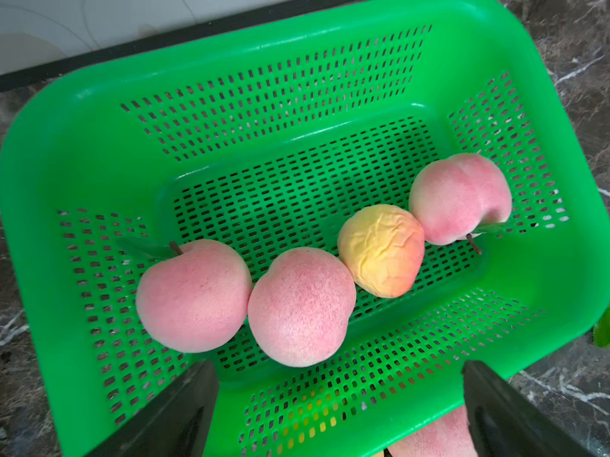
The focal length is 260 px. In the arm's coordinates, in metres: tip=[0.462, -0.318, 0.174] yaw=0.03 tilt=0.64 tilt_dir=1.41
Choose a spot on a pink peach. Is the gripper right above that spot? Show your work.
Pink peach: at (301, 307)
Spot straight below the gripper: (321, 326)
Error right in the picture: about -0.014 m
Error up in the picture: about 0.012 m
Picture right, in the arm's axes = (cos(yaw), sin(yaw)) = (cos(0.03), sin(0.03)) = (1.000, 0.030)
Picture up, in the arm's axes = (-sin(yaw), cos(yaw)) = (-0.030, 1.000)
Move = error right * picture right + error up * picture up = -0.014 * (1.000, 0.030) + 0.012 * (-0.030, 1.000) = (-0.014, 0.012) m
Goal = tip + move = (0.462, -0.318) + (-0.014, 0.012) = (0.448, -0.306) m
Length of the move = sqrt((-0.014)^2 + 0.012^2) = 0.018 m
Lined up (within 0.02 m)? 0.018 < 0.02, so yes
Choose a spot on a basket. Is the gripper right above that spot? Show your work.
Basket: at (568, 257)
Spot straight below the gripper: (321, 326)
Error right in the picture: about 0.200 m
Error up in the picture: about 0.043 m
Picture right, in the arm's axes = (cos(yaw), sin(yaw)) = (cos(0.03), sin(0.03)) = (1.000, 0.030)
Picture up, in the arm's axes = (-sin(yaw), cos(yaw)) = (-0.030, 1.000)
Move = error right * picture right + error up * picture up = 0.200 * (1.000, 0.030) + 0.043 * (-0.030, 1.000) = (0.199, 0.049) m
Goal = tip + move = (0.462, -0.318) + (0.199, 0.049) = (0.661, -0.269) m
Length of the move = sqrt(0.199^2 + 0.049^2) = 0.205 m
Lined up (within 0.02 m)? 0.205 >= 0.02, so no
